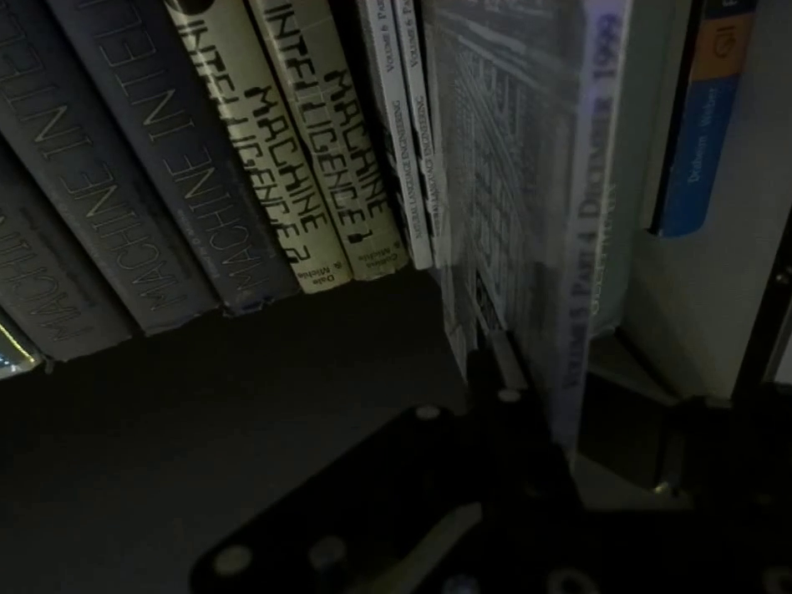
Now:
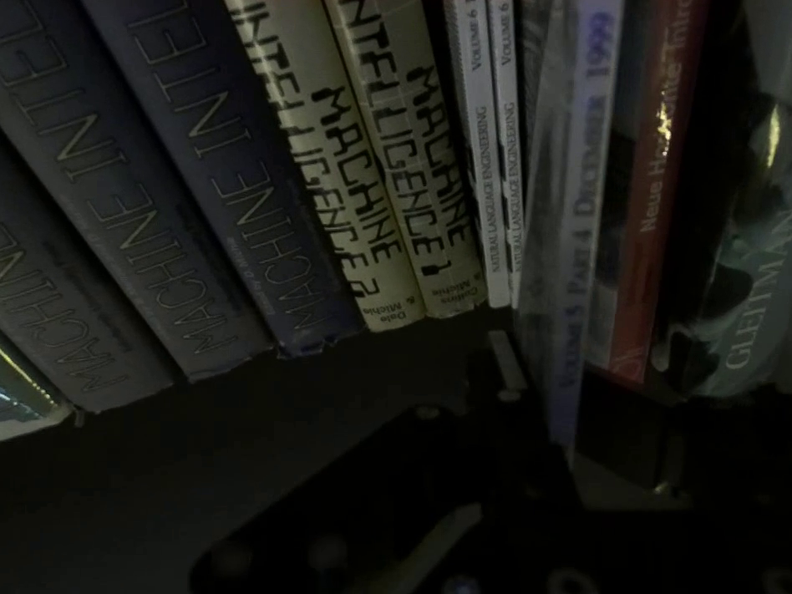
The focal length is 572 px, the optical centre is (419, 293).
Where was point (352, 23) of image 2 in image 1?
[278, 36]
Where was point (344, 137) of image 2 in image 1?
[273, 126]
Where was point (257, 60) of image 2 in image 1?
[200, 64]
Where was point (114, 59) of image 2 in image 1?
[83, 61]
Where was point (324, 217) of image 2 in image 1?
[260, 193]
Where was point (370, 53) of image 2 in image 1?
[293, 59]
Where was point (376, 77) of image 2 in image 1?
[299, 78]
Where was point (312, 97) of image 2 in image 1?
[245, 94]
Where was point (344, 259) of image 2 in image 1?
[278, 229]
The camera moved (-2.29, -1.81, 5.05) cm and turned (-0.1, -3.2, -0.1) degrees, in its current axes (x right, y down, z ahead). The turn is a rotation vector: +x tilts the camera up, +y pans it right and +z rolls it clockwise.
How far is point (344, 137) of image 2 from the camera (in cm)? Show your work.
Same point in image 1: (273, 126)
Lens distortion: small
Corrected for the turn = (273, 126) rotated by (0.1, 3.2, 0.1) degrees = (307, 127)
Disparity in x = 307 − 344 = -37 px
Pixels from centre = 307 − 419 = -112 px
Depth = (focal length × move right − pixels from centre × move ahead) / disparity = (572 × (-2.29) − (-112) × 5.05) / (-37) = (-1309.88 − (-565.6)) / (-37) = -744.28 / (-37) = 20.1 cm
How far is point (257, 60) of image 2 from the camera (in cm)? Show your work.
Same point in image 1: (200, 64)
Lens distortion: small
Corrected for the turn = (200, 64) rotated by (0.1, 3.2, 0.1) degrees = (236, 67)
Disparity in x = 236 − 257 = -21 px
Pixels from centre = 236 − 419 = -183 px
Depth = (focal length × move right − pixels from centre × move ahead) / disparity = (572 × (-2.29) − (-183) × 5.05) / (-21) = (-1309.88 − (-924.15)) / (-21) = -385.73 / (-21) = 18.4 cm
